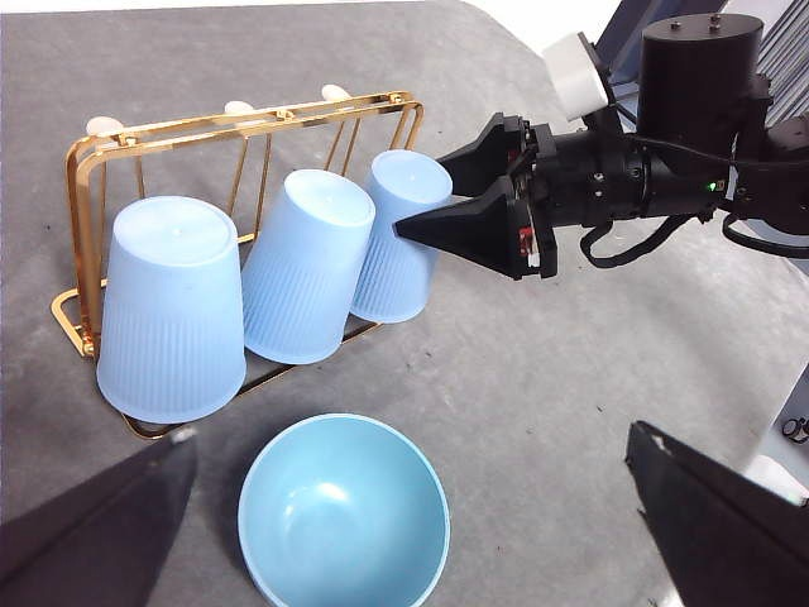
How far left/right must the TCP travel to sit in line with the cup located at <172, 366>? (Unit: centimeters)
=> Left: 13 cm.
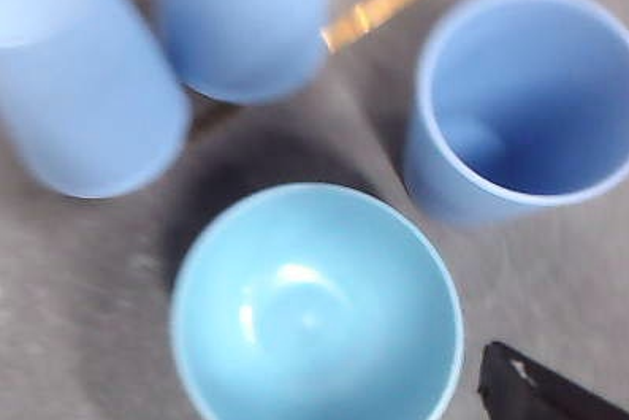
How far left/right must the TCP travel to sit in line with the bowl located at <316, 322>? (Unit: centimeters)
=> Right: 5 cm.
